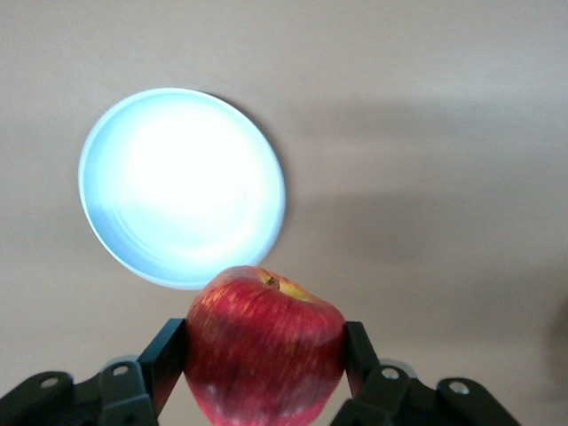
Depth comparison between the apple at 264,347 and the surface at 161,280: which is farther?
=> surface at 161,280
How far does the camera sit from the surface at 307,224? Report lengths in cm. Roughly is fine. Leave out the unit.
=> 37
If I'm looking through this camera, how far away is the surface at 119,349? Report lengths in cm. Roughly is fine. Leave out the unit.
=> 42
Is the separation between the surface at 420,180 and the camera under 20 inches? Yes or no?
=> yes
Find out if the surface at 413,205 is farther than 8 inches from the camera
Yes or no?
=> yes
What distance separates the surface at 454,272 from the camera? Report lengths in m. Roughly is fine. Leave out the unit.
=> 0.38
